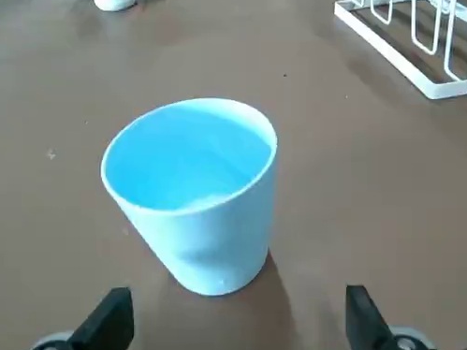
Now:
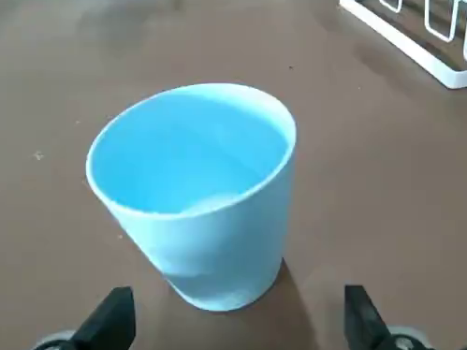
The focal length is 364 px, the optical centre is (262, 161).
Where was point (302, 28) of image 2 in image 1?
[298, 37]
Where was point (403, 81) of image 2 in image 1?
[388, 91]
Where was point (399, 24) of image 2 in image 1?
[387, 35]
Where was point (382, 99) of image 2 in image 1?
[367, 108]
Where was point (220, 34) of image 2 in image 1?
[220, 40]
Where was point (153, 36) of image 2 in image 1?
[157, 42]
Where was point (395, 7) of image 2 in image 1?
[385, 18]
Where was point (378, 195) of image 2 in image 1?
[358, 196]
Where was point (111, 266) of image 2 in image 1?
[119, 255]
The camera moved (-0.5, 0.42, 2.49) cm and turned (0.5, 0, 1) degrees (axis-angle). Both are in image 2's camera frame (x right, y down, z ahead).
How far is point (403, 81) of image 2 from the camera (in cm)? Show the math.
In image 1: (388, 91)
Lens distortion: small
With the camera's turn undone = (388, 91) rotated by (-0.5, 0, -1) degrees = (387, 92)
Shift in x = 387 - 403 = -16 px
Pixels from centre = 387 - 262 = 125 px
Depth = (focal length * move right - pixels from centre * move ahead) / shift = (364 * (-0.5) - 125 * 2.49) / (-16) = (-182 - 311.25) / (-16) = -493.25 / (-16) = 30.8 cm
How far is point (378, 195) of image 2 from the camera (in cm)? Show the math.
In image 1: (358, 196)
Lens distortion: small
With the camera's turn undone = (358, 196) rotated by (-0.5, 0, -1) degrees = (359, 198)
Shift in x = 359 - 378 = -19 px
Pixels from centre = 359 - 262 = 97 px
Depth = (focal length * move right - pixels from centre * move ahead) / shift = (364 * (-0.5) - 97 * 2.49) / (-19) = (-182 - 241.53) / (-19) = -423.53 / (-19) = 22.3 cm
